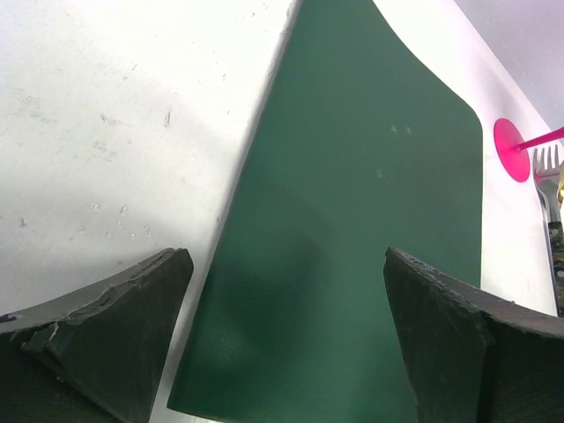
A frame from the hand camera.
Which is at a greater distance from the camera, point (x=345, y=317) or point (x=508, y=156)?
Farther: point (x=508, y=156)
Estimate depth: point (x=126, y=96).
Maybe 6.2 in.
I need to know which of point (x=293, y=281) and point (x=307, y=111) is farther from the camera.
That would be point (x=307, y=111).
